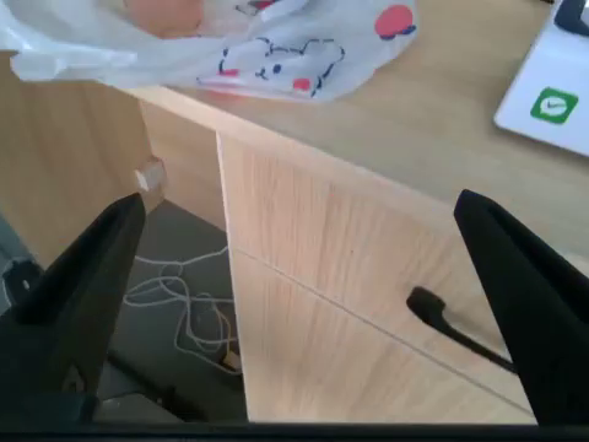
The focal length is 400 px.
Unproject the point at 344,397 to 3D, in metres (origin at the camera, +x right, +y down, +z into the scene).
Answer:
(0.057, 0.206, 0.472)

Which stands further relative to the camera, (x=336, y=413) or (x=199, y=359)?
(x=199, y=359)

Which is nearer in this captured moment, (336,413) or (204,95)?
(204,95)

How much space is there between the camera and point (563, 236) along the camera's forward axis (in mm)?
202

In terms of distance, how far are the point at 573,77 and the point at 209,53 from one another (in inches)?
7.70

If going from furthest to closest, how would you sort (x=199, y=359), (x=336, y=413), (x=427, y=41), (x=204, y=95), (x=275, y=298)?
(x=199, y=359)
(x=336, y=413)
(x=275, y=298)
(x=427, y=41)
(x=204, y=95)

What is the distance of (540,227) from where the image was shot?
0.672 feet

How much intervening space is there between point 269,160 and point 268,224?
6.7cm

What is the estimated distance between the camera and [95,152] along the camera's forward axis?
3.817 feet

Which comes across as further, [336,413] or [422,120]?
[336,413]

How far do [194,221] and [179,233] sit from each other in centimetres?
6.4

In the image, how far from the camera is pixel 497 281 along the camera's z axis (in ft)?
0.342

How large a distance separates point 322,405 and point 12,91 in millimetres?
950

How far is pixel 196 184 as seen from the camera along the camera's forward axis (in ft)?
4.047

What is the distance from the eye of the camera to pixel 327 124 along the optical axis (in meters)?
0.248

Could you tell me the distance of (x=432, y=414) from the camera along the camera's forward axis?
0.386m

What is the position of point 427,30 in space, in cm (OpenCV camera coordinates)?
(10.8, -15.6, 33.5)

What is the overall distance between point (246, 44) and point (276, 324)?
29.5 cm

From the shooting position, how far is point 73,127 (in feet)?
3.469

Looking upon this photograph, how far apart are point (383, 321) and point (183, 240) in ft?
3.552

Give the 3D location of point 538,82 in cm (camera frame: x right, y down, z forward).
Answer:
(13.1, -7.5, 22.4)

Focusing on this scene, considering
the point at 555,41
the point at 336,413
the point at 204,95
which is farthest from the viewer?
the point at 336,413

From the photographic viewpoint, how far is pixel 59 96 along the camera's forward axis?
3.223ft
